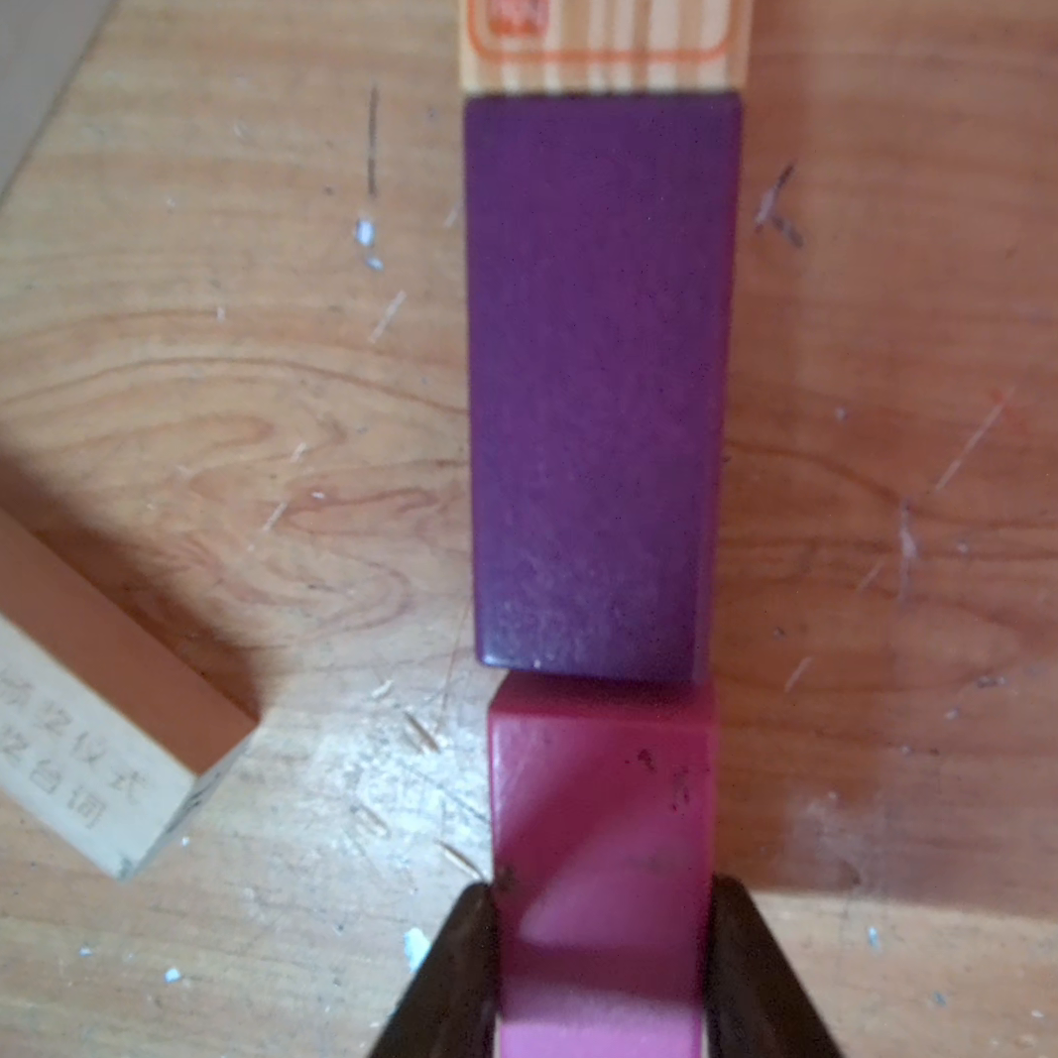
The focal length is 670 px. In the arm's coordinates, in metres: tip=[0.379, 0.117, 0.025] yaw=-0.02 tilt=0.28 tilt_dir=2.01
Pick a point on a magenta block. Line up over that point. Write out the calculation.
Magenta block: at (600, 781)
Spot straight below the gripper: (608, 918)
Gap right in the picture ≈ 0.000 m
Gap up in the picture ≈ 0.025 m
Picture right, in the arm's axes = (cos(yaw), sin(yaw)) = (cos(-0.02), sin(-0.02)) = (1.000, -0.020)
Picture up, in the arm's axes = (-sin(yaw), cos(yaw)) = (0.020, 1.000)
Move = gap right × picture right + gap up × picture up = 0.000 × (1.000, -0.020) + 0.025 × (0.020, 1.000) = (0.001, 0.025) m
New position = tip + move = (0.379, 0.117) + (0.001, 0.025) = (0.380, 0.142) m
Distance to move = √(0.001² + 0.025²) = 0.025 m
Lined up to begin with (within 0.02 m)? 0.025 ≥ 0.02, so no
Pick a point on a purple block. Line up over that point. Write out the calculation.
Purple block: at (600, 372)
Spot straight below the gripper: (608, 918)
Gap right in the picture ≈ 0.000 m
Gap up in the picture ≈ 0.070 m
Picture right, in the arm's axes = (cos(yaw), sin(yaw)) = (cos(-0.02), sin(-0.02)) = (1.000, -0.020)
Picture up, in the arm's axes = (-sin(yaw), cos(yaw)) = (0.020, 1.000)
Move = gap right × picture right + gap up × picture up = 0.000 × (1.000, -0.020) + 0.070 × (0.020, 1.000) = (0.001, 0.070) m
New position = tip + move = (0.379, 0.117) + (0.001, 0.070) = (0.380, 0.187) m
Distance to move = √(0.001² + 0.070²) = 0.070 m
Lined up to begin with (within 0.02 m)? 0.070 ≥ 0.02, so no
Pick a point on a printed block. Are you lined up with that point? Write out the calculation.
Printed block: at (606, 31)
Spot straight below the gripper: (608, 918)
Gap right in the picture ≈ 0.001 m
Gap up in the picture ≈ 0.101 m
Picture right, in the arm's axes = (cos(yaw), sin(yaw)) = (cos(-0.02), sin(-0.02)) = (1.000, -0.020)
Picture up, in the arm's axes = (-sin(yaw), cos(yaw)) = (0.020, 1.000)
Move = gap right × picture right + gap up × picture up = 0.001 × (1.000, -0.020) + 0.101 × (0.020, 1.000) = (0.003, 0.101) m
New position = tip + move = (0.379, 0.117) + (0.003, 0.101) = (0.382, 0.218) m
Distance to move = √(0.003² + 0.101²) = 0.101 m
Lined up (within 0.02 m)? 0.101 ≥ 0.02, so no
